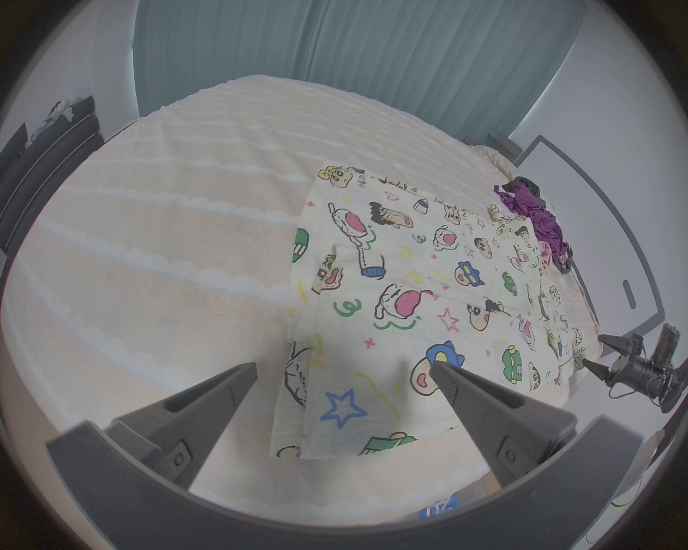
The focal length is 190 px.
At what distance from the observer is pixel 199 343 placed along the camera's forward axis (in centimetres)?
10.2

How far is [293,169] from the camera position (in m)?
0.224

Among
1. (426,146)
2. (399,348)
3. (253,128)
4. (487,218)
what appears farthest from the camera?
(426,146)

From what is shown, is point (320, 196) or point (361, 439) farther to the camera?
point (320, 196)

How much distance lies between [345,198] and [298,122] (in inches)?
11.05

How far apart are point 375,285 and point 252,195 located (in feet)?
0.523

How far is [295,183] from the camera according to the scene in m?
0.210

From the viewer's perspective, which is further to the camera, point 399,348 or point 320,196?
point 320,196

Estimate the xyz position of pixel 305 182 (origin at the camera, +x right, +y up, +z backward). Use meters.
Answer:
(-0.047, 0.115, -0.215)

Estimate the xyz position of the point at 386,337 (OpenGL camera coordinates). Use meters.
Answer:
(0.032, -0.046, -0.132)

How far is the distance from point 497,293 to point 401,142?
0.457 metres

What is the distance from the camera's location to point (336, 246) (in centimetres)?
16.6

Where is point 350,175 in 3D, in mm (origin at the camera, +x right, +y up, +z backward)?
(10, 146, -254)

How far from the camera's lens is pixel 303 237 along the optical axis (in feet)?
0.545

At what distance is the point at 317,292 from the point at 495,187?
77.1 cm

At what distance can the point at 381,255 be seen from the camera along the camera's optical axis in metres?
0.179

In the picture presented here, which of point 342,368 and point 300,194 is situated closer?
point 342,368

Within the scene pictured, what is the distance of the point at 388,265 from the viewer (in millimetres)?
172

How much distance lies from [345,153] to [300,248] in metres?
0.238

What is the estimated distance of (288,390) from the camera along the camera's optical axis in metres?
0.097

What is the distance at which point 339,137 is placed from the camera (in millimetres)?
328

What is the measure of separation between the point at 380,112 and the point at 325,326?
86.9 cm

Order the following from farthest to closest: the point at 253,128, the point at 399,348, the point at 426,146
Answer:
the point at 426,146, the point at 253,128, the point at 399,348
